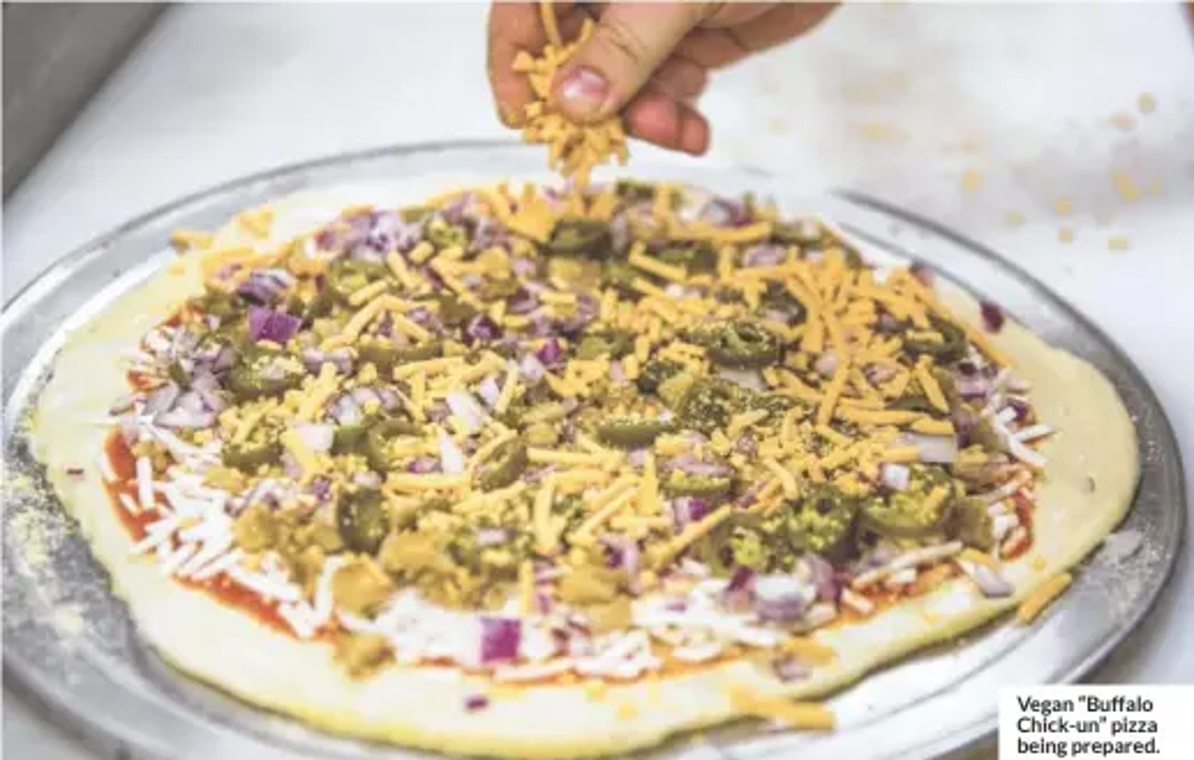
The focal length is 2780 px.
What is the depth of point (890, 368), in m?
0.910
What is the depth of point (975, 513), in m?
0.842
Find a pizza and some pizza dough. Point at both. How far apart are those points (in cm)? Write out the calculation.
Pizza: at (569, 467), depth ≈ 84.4 cm
Pizza dough: at (550, 708), depth ≈ 77.5 cm
Difference in the image plane ≈ 6.5 cm
Depth difference = 84.4 - 77.5 = 6.9 cm
Total distance = √(difference in the image plane² + depth difference²) = √(6.5² + 6.9²) = 9.5 cm
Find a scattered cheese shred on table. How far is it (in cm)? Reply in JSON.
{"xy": [784, 710], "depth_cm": 78.0}
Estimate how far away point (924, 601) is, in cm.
82.0
